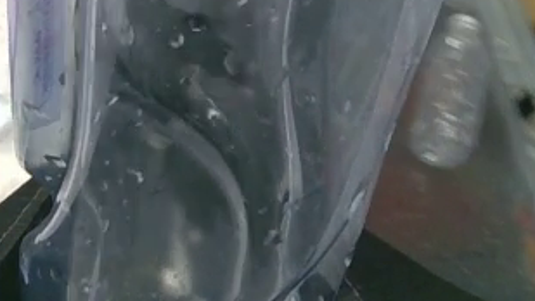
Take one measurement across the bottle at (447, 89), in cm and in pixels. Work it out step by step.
True span ≈ 6.8 cm
Opposite edges: (422, 84), (485, 98)
Span in the image = sqrt((485 - 422)^2 + (98 - 84)^2) = 65 px
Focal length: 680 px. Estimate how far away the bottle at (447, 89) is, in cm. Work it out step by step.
Depth = focal length * true span / span in the image = 680 * 6.8 / 65 = 71.1 cm
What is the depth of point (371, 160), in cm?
9.0
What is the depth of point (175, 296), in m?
0.10
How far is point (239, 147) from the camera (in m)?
0.09
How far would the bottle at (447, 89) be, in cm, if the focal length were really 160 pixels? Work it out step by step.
Depth = focal length * true span / span in the image = 160 * 6.8 / 65 = 16.7 cm
